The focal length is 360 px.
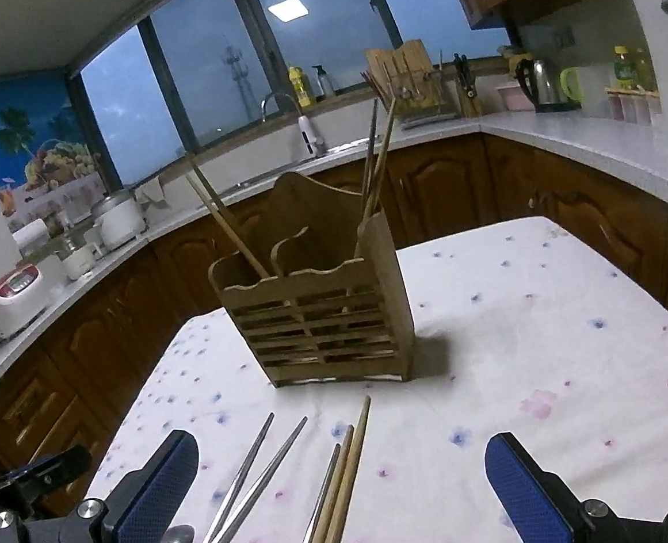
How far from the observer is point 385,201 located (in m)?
1.140

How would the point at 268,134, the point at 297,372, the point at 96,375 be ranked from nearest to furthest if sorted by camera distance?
the point at 297,372 < the point at 96,375 < the point at 268,134

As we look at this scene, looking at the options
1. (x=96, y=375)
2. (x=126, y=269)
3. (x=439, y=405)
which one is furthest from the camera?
(x=126, y=269)

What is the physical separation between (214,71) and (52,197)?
1.085m

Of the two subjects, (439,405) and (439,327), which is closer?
(439,405)

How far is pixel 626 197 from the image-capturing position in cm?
33.9

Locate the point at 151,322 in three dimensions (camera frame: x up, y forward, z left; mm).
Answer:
(-179, 1251, 720)

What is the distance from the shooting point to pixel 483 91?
1.326m

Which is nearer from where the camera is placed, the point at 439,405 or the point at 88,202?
the point at 439,405

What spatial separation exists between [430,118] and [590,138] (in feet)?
3.100

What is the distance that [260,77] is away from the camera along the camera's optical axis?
1.572m

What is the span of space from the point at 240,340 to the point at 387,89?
125.2 cm

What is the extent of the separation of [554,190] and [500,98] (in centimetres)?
100.4

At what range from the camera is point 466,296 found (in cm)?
34.0

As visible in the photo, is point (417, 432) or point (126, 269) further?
point (126, 269)

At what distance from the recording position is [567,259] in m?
0.335

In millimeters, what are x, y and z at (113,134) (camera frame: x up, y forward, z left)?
(906, 1757, 1334)

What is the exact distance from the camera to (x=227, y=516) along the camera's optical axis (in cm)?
19.7

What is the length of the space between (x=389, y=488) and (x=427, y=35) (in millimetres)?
1796

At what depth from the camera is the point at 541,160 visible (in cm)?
60.5

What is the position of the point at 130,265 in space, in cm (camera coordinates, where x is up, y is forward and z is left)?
(5.2, 122.8, 79.2)

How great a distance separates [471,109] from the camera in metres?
1.272

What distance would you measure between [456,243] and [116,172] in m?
2.136
